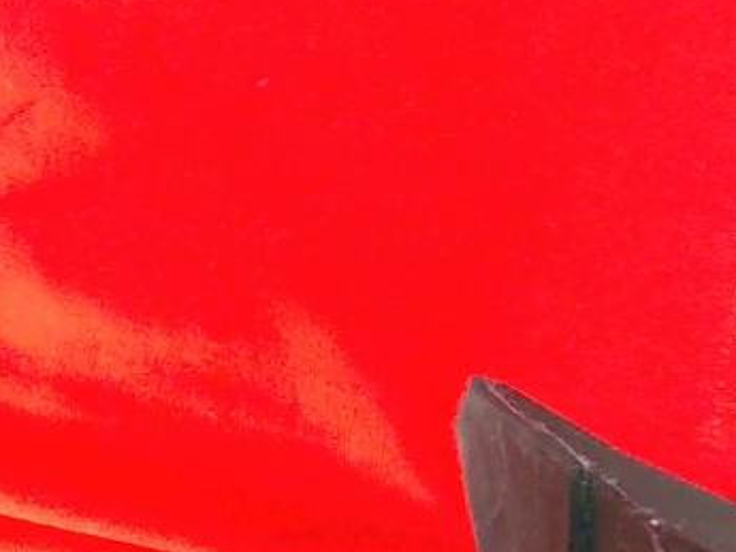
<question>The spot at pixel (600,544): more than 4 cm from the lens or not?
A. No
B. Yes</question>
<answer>B</answer>
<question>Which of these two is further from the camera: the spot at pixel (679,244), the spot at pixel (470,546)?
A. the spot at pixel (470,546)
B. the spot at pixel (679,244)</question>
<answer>A</answer>
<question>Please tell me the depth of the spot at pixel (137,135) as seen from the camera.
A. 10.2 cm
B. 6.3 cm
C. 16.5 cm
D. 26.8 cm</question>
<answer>C</answer>
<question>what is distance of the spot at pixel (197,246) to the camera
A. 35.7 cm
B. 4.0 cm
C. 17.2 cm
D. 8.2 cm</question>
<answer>C</answer>
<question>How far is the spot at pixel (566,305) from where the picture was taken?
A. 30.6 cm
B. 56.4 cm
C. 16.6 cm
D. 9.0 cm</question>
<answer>C</answer>
